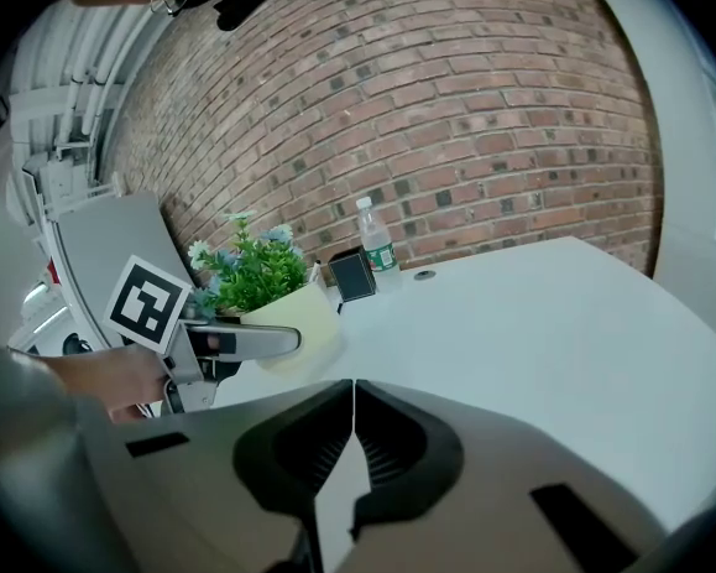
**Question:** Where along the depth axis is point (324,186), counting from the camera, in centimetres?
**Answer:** 51.3

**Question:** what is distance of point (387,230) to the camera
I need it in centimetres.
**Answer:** 40.5

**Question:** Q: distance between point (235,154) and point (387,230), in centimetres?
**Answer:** 61.4

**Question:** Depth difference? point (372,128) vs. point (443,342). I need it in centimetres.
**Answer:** 14.6

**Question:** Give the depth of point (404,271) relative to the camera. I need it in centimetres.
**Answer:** 54.3

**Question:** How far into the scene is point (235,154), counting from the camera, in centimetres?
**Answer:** 51.0

